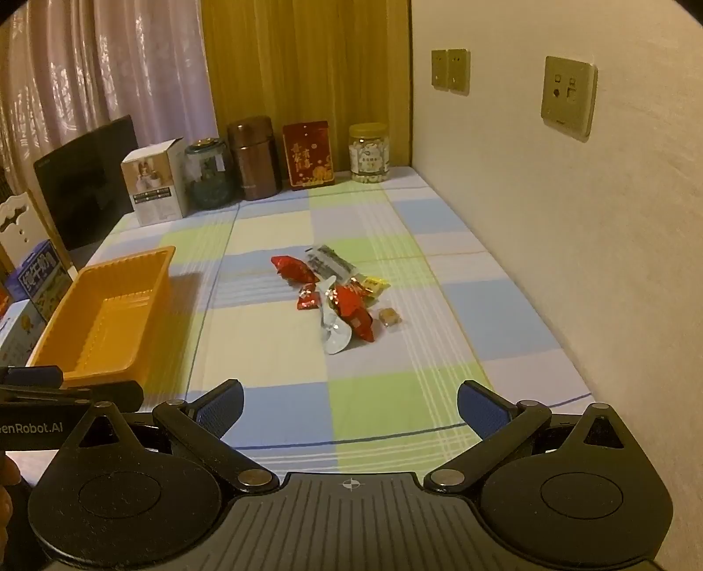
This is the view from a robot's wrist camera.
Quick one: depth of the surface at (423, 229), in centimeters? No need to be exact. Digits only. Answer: 59
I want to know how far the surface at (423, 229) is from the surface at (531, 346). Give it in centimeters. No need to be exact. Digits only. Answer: 31
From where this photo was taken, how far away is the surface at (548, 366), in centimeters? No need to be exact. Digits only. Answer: 34
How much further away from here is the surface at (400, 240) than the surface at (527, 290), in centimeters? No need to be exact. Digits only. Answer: 13
